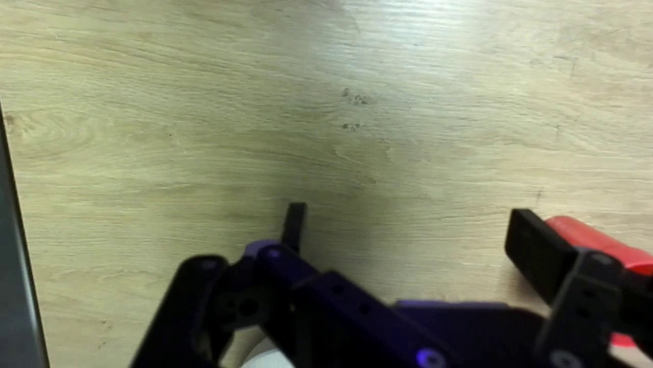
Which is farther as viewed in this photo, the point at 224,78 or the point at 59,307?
the point at 59,307

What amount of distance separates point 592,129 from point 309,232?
280mm

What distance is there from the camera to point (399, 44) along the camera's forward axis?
324mm

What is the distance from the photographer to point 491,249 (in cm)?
37.8

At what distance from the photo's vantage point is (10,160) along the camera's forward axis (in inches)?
14.42

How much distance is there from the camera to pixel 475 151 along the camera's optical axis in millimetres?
349

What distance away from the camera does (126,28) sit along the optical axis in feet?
1.071

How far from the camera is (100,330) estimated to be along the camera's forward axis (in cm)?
42.4

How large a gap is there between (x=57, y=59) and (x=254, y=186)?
20.7 centimetres

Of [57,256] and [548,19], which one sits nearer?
[548,19]

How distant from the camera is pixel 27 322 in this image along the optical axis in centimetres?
42.4

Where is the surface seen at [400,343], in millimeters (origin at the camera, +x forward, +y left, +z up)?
(72, -14, -30)

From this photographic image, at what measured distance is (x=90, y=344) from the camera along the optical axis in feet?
1.412

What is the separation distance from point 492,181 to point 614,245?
10.7 cm

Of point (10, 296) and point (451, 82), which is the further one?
point (10, 296)

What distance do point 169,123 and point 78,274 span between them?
0.202m

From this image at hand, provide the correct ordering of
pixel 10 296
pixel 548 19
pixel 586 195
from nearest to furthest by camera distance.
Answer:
pixel 548 19
pixel 586 195
pixel 10 296

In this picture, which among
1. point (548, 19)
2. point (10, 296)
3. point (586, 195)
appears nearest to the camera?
point (548, 19)

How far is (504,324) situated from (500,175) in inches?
11.62

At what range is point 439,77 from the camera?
331mm

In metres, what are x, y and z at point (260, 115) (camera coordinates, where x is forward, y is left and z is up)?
(0.345, 0.063, 0.064)

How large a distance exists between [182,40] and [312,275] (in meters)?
0.299

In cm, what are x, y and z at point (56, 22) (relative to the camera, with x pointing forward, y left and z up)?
(32.7, 23.7, 14.2)
